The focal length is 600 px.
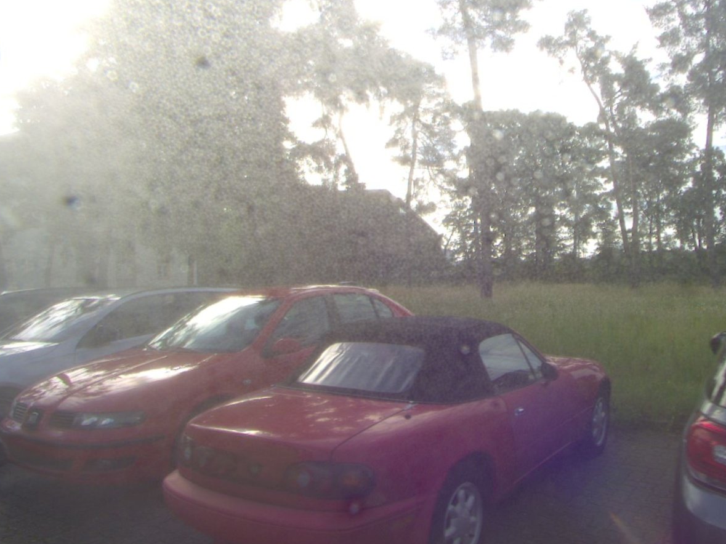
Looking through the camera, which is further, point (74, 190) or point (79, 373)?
point (74, 190)

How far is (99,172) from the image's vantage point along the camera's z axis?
42.9 feet

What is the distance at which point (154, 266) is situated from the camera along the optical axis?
68235mm

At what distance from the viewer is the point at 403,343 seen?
12.0ft

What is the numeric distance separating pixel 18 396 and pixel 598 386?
4.48 meters

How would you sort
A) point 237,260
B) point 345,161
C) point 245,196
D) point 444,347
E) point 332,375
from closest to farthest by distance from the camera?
point 444,347, point 332,375, point 245,196, point 345,161, point 237,260

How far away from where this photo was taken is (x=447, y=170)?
5560cm

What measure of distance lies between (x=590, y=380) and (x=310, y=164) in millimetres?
11084

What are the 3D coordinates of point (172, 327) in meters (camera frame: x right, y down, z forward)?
(-1.79, 0.52, 6.05)

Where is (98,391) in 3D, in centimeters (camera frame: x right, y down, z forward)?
(-183, 81, 450)

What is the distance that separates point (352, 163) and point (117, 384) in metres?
11.5

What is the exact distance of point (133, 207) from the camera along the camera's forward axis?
35.6m

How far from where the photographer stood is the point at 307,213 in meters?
17.0

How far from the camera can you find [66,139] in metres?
14.4

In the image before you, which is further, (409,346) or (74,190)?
(74,190)

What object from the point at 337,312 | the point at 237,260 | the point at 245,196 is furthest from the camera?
the point at 237,260

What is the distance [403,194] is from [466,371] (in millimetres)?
55614

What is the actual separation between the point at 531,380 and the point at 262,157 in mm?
11079

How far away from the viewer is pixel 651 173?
51.4 m

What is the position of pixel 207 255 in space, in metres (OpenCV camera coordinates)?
(-6.91, -0.70, 28.46)

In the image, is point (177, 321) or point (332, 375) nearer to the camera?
point (332, 375)

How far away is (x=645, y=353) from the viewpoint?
7.79 m

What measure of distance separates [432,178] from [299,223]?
42.7 meters
